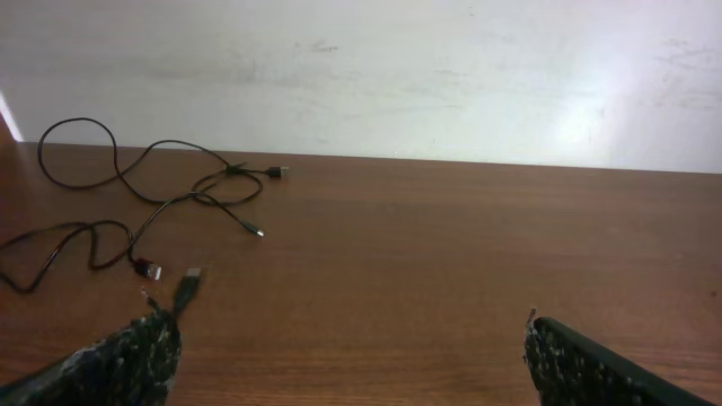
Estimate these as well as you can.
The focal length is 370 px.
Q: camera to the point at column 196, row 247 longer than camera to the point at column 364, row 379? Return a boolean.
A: true
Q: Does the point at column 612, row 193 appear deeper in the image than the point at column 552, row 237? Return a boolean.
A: true
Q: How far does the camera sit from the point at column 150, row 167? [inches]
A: 21.6 in
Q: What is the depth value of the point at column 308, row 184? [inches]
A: 20.9 in
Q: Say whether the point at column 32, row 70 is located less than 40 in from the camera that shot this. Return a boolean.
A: true
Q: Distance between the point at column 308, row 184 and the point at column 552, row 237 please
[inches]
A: 13.0 in
